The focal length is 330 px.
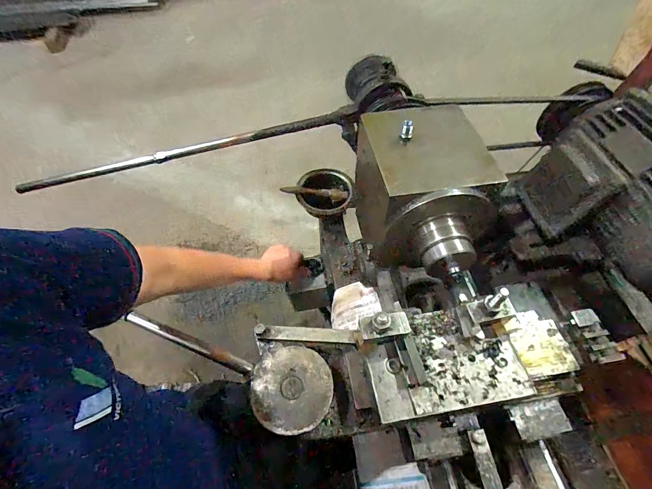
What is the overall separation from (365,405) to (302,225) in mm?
1400

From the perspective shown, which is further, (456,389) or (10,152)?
(10,152)

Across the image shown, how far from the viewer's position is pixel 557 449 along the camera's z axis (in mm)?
514

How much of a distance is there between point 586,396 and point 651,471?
102 mm

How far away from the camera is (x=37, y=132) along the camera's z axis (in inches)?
20.69

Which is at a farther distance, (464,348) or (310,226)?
(310,226)

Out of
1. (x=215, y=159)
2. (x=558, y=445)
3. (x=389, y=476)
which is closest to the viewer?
(x=389, y=476)

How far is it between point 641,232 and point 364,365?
45.3 cm

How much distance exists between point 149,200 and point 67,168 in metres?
1.16

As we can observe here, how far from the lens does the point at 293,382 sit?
401 mm

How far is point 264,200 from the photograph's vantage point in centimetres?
175.6

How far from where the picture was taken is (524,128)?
67.8cm

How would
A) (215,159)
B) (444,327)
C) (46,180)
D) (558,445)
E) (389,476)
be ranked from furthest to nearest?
(215,159) → (46,180) → (558,445) → (389,476) → (444,327)

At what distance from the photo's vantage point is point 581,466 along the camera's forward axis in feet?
1.62

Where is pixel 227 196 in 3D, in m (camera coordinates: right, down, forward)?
(-0.523, -0.256, 1.742)

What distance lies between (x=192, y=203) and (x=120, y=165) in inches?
45.92

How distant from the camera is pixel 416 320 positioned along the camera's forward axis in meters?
0.41

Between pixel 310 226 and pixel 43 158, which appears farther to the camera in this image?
pixel 310 226

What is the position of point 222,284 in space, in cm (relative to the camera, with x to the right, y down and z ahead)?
(-17.8, 6.9, 56.8)

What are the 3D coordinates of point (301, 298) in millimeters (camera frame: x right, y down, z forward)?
(-53, 118, 723)

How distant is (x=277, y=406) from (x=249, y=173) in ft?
4.82

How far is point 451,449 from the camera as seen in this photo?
0.38 meters

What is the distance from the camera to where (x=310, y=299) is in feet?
2.38
